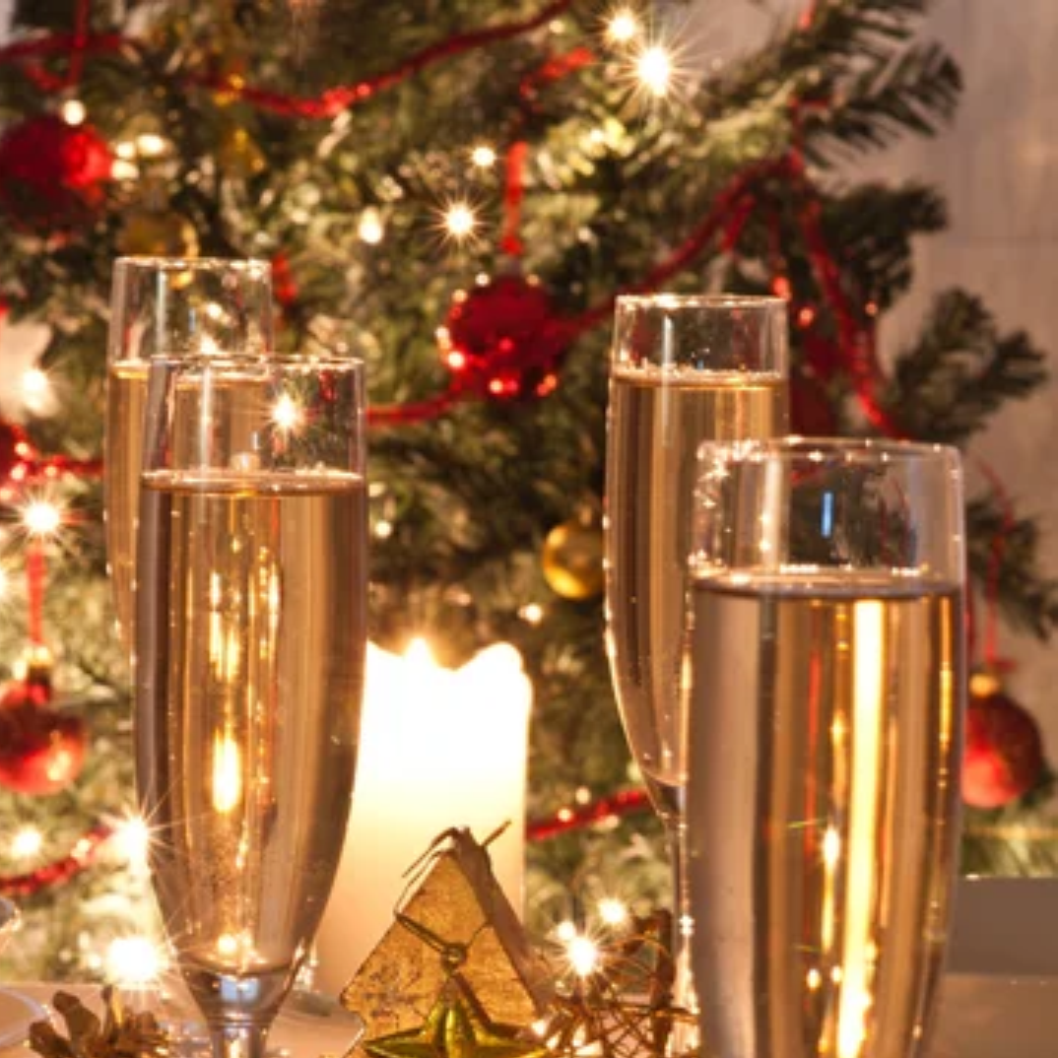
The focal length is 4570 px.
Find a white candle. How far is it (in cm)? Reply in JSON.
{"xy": [427, 787], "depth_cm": 119.8}
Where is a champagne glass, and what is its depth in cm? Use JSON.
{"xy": [243, 731], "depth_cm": 92.1}
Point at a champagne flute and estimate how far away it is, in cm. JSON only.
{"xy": [814, 935], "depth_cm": 77.4}
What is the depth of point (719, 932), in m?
0.780
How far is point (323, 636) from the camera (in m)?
0.928
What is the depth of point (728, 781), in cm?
77.6
